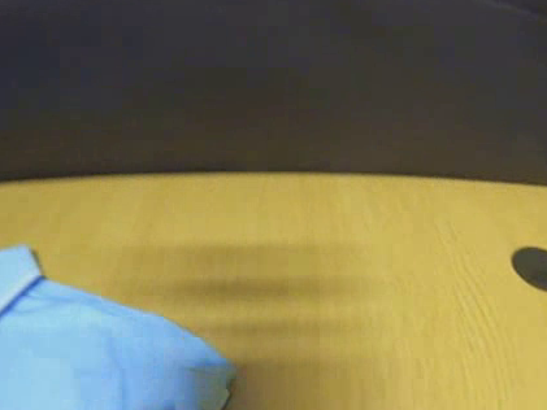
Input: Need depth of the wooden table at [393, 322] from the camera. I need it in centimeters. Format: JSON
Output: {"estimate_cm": 29.7}
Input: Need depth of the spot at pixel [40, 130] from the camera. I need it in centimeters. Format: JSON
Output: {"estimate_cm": 36.6}
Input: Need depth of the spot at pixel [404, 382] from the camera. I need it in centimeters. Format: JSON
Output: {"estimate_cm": 25.5}
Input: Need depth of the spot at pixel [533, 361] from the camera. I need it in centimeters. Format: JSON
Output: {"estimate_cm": 26.7}
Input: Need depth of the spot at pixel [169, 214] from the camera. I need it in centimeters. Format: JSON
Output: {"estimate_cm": 39.0}
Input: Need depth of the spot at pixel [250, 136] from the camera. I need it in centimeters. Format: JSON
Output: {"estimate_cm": 40.6}
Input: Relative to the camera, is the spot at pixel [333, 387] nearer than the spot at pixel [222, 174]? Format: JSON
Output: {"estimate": true}
